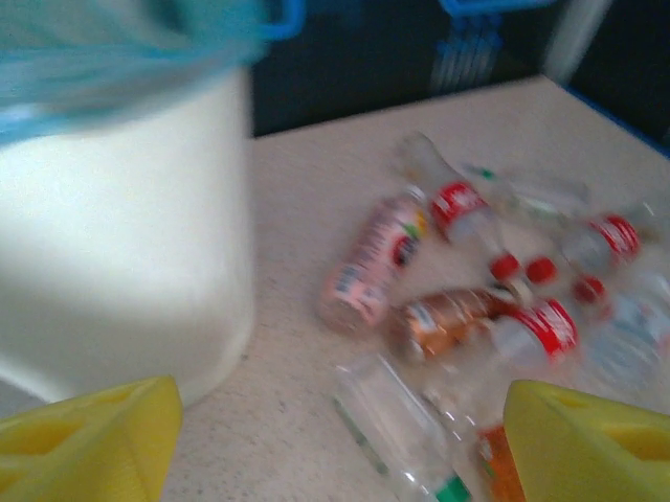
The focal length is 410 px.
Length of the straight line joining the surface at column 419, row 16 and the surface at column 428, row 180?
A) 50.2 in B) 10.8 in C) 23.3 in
B) 10.8 in
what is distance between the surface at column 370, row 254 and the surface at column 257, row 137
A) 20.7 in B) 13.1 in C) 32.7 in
B) 13.1 in
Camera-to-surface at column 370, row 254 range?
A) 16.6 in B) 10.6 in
A) 16.6 in
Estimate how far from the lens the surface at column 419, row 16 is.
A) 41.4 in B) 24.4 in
B) 24.4 in
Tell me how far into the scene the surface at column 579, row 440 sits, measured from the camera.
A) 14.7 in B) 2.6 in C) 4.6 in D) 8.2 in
B) 2.6 in
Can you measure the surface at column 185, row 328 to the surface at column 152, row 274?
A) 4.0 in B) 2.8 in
B) 2.8 in
